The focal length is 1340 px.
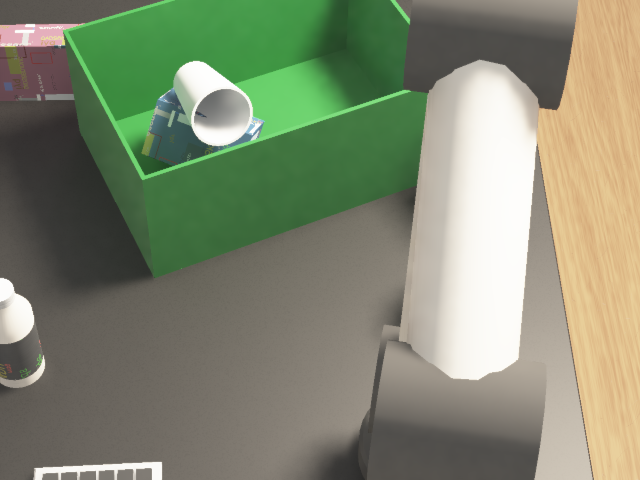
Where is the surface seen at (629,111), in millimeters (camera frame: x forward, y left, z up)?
(3022, -697, 290)

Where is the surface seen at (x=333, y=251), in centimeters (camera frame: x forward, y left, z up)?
(158.6, -1.6, -1.4)

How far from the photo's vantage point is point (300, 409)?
4.742ft

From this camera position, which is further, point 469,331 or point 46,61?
point 46,61

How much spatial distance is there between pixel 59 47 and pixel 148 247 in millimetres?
314

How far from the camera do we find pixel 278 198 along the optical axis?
1.551 m

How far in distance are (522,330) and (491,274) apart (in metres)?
0.578

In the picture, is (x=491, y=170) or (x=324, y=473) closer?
(x=491, y=170)

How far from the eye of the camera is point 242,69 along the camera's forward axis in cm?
174.6

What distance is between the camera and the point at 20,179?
1.648m

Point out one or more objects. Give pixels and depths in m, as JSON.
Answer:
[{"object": "cup", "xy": [216, 107], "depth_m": 1.578}]

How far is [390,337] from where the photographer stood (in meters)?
1.282

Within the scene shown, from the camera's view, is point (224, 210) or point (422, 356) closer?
point (422, 356)

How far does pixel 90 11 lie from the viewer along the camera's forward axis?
6.062 ft

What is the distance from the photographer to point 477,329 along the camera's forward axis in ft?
3.121

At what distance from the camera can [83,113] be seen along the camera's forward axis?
1.630 m

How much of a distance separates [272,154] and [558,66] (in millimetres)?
577

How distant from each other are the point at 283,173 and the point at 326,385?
246 mm
